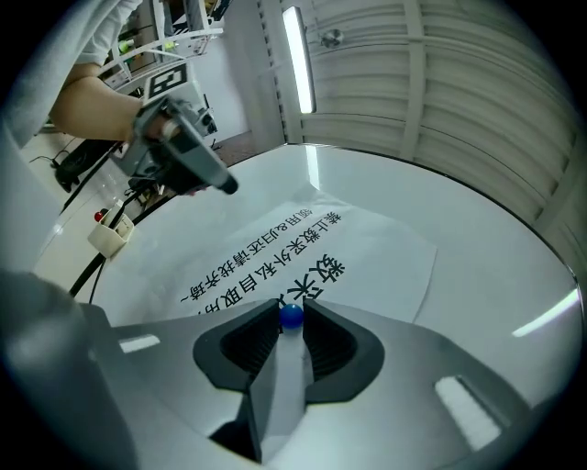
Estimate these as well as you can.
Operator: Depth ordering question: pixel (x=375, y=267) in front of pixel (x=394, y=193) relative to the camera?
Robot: yes
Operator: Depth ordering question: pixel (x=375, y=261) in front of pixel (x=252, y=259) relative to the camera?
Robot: yes
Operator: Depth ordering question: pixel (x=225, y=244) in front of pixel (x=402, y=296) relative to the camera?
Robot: no
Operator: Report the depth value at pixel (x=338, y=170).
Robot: 278 millimeters
